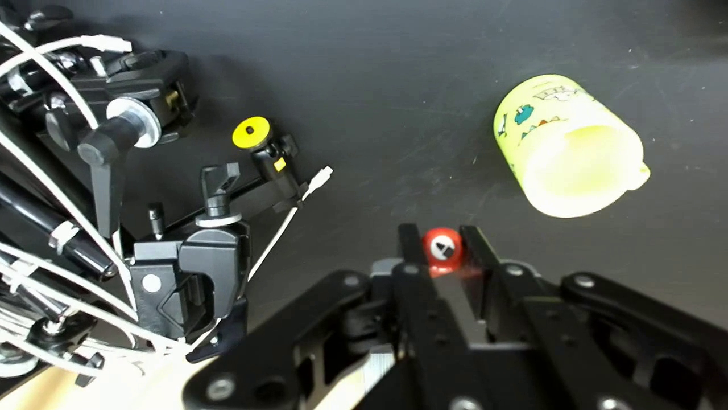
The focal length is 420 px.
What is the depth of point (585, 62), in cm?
36.2
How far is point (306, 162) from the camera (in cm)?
41.7
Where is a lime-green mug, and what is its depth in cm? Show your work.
Pixel: (572, 150)
Opposite edges: (532, 78), (605, 206)
Span in the image = √((605 - 532)² + (206 - 78)²) = 147 px
Actual span ≈ 12.4 cm
Distance = focal length × actual span / span in the image = 420 × 12.4 / 147 = 35.4 cm
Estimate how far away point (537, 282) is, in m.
0.122
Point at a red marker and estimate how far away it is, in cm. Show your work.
Pixel: (441, 240)
Opposite edges: (439, 228), (449, 272)
Span in the image = √((449 - 439)² + (272 - 228)²) = 45 px
Actual span ≈ 1.8 cm
Distance = focal length × actual span / span in the image = 420 × 1.8 / 45 = 16.8 cm
